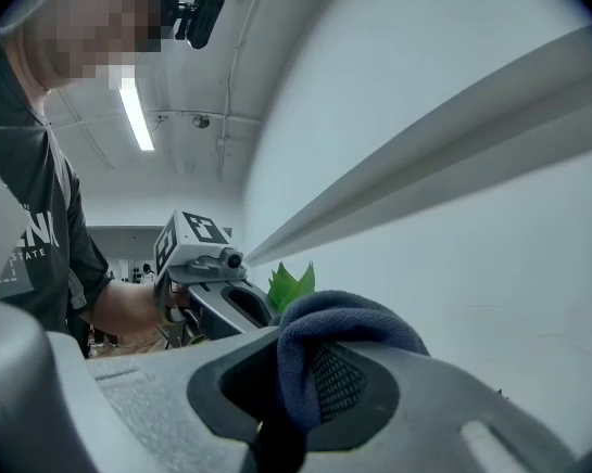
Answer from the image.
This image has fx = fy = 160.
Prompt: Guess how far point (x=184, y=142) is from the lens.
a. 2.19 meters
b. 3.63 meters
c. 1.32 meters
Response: a

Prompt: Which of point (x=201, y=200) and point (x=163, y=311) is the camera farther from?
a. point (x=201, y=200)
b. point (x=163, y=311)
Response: a

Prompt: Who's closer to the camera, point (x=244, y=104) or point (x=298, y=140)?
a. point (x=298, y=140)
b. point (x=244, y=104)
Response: a

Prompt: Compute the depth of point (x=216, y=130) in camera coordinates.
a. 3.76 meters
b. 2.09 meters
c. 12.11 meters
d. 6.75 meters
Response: b

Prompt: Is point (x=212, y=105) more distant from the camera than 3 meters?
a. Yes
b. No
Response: b

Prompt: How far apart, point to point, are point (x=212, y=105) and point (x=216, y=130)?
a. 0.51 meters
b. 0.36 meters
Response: a

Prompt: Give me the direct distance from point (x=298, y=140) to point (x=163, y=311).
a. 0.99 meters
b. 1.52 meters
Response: a

